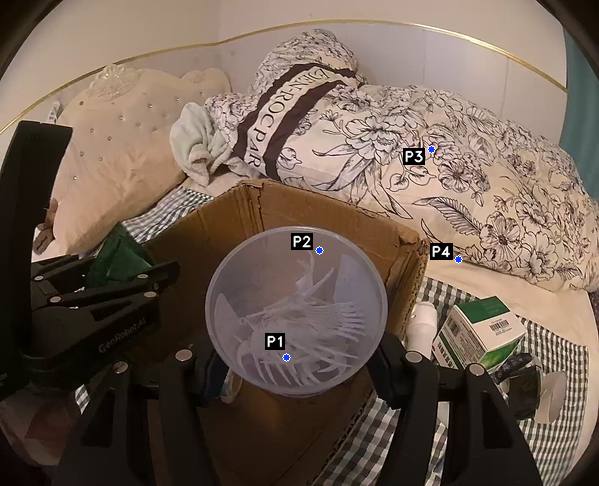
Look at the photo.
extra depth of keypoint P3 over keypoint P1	0.261 metres
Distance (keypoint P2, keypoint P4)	0.400 metres
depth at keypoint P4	0.363 metres
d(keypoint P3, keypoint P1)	0.421 metres
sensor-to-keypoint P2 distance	0.094 metres
